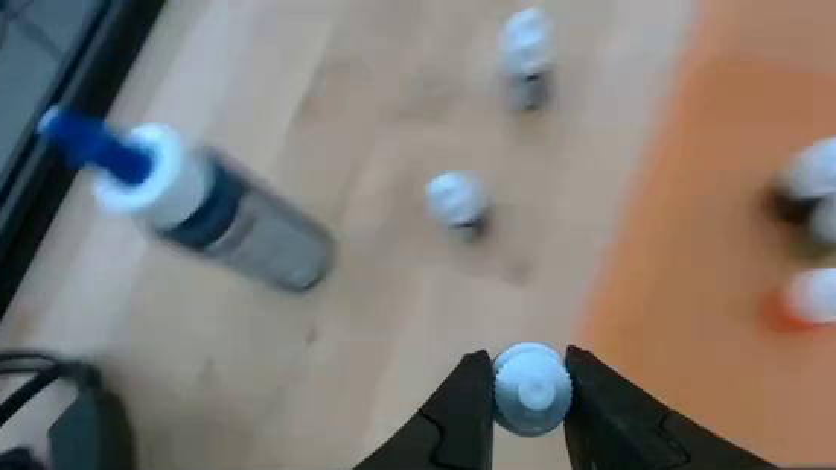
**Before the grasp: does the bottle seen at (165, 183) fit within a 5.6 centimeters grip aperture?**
Yes.

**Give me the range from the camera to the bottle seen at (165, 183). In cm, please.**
Approx. 14.2 centimeters.

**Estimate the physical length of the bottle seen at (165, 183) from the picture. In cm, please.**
Approx. 11.6 centimeters.

